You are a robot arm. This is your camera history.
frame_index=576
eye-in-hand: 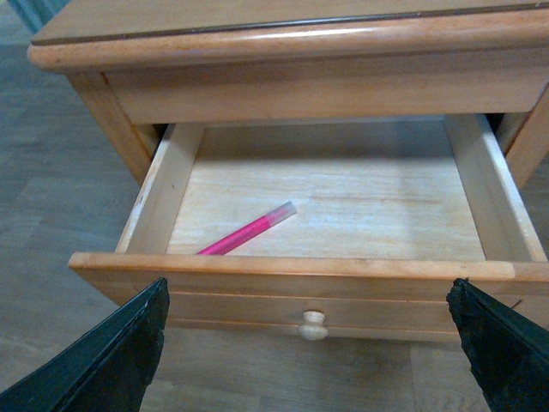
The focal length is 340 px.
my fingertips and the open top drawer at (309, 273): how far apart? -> about 5.3 in
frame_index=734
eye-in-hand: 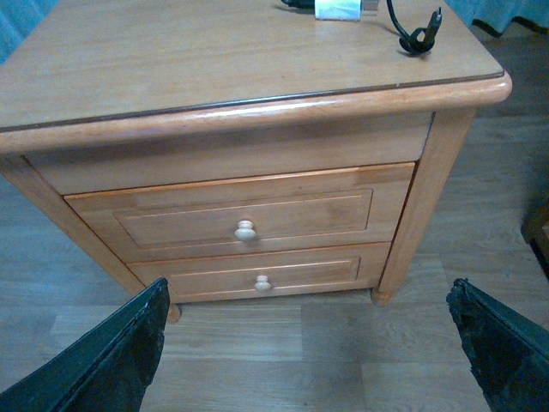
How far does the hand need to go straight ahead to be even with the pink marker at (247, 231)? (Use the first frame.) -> about 9.3 in
